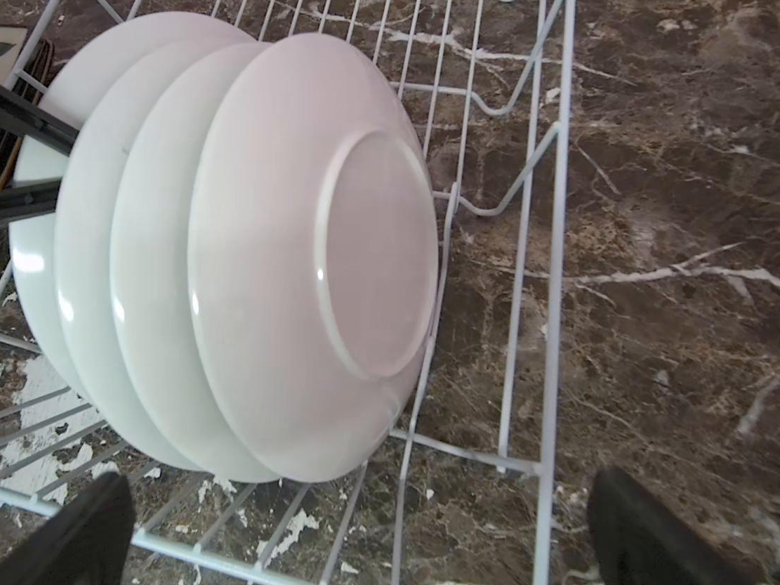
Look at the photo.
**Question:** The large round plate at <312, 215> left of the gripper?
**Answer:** yes

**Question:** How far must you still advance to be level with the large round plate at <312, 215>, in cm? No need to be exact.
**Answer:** 10

